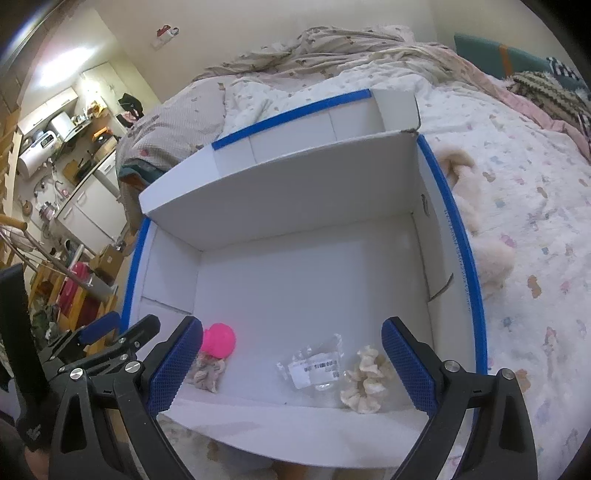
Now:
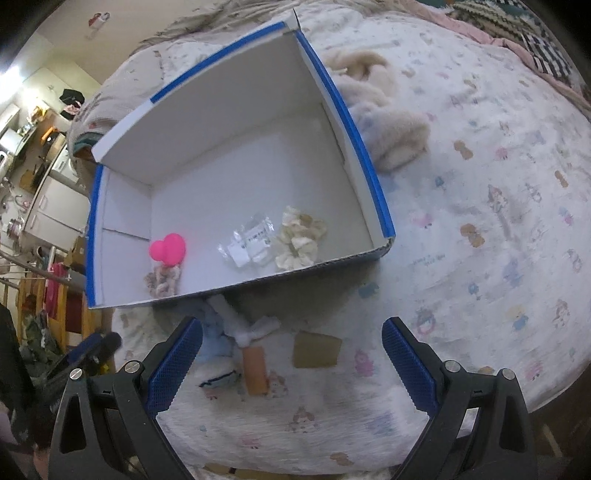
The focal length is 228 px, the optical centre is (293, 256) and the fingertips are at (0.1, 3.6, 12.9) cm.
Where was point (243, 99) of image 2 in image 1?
[331, 194]
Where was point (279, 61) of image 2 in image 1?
[388, 160]
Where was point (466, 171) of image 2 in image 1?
[533, 312]
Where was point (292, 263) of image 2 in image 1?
[358, 401]
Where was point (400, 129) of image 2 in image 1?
[492, 272]
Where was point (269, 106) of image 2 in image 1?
[357, 207]
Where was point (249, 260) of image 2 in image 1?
[310, 385]
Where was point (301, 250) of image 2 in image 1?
[372, 395]
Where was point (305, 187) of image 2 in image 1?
[384, 319]
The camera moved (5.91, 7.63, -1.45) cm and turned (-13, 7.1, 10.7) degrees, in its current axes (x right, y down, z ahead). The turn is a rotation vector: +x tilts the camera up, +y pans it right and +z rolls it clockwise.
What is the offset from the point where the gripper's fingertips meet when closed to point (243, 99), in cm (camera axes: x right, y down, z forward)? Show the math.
Match in image 1: (331, 194)
Lens distortion: too large to triangulate
Depth by eye ≈ 22.8 cm
Right of the camera ≈ -6.3 cm
Down from the camera ≈ -19.5 cm
Offset = (right, down, depth) - fingertips = (-6.3, -19.5, 22.8) - (0.1, 3.6, 12.9) = (-6.4, -23.1, 9.9) cm
Between the fingers? no
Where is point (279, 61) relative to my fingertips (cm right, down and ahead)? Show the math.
Match in image 1: (388, 160)
Lens distortion: too large to triangulate
Depth by eye ≈ 18.1 cm
Right of the camera ≈ -1.6 cm
Down from the camera ≈ -21.5 cm
Offset = (right, down, depth) - fingertips = (-1.6, -21.5, 18.1) - (0.1, 3.6, 12.9) = (-1.7, -25.1, 5.2) cm
Between the fingers? no
